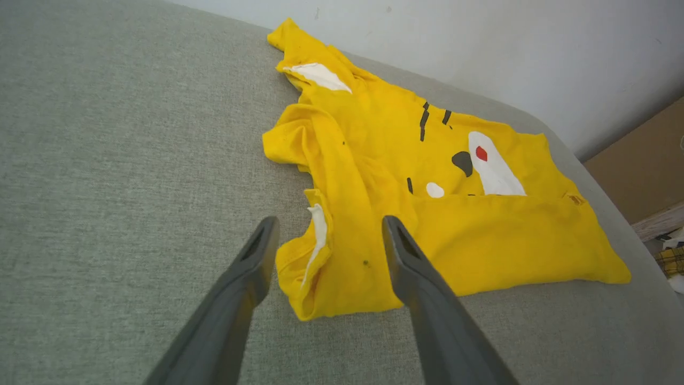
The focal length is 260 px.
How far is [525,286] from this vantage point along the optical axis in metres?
0.241

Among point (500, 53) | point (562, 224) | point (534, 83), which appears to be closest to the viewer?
point (562, 224)

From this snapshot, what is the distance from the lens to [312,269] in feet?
0.434

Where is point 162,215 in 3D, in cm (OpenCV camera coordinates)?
(-10.5, 1.8, 15.5)

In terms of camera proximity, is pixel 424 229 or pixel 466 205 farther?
pixel 466 205

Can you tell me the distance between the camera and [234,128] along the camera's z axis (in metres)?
0.208

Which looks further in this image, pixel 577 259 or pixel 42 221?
pixel 577 259

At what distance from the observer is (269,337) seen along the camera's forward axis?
14.8cm

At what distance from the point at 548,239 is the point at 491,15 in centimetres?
47.9

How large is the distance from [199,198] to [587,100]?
1.020 m

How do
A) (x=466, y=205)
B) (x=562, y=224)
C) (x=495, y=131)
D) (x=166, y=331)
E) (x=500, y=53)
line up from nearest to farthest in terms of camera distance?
1. (x=166, y=331)
2. (x=466, y=205)
3. (x=562, y=224)
4. (x=495, y=131)
5. (x=500, y=53)

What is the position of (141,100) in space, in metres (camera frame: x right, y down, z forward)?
(-0.149, -0.064, 0.194)

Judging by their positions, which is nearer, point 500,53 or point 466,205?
point 466,205

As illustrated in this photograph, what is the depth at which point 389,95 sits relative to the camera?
1.027ft

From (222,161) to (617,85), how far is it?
1.036m

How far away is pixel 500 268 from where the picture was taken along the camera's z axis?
0.725 feet

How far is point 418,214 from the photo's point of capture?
20.9cm

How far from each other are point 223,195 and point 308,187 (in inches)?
2.34

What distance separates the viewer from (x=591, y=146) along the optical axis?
919 millimetres

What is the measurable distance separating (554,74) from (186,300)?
0.878 m

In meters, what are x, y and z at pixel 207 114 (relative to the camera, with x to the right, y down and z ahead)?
(-0.105, -0.057, 0.207)

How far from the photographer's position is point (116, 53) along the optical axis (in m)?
0.218

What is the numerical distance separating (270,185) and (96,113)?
0.418 ft
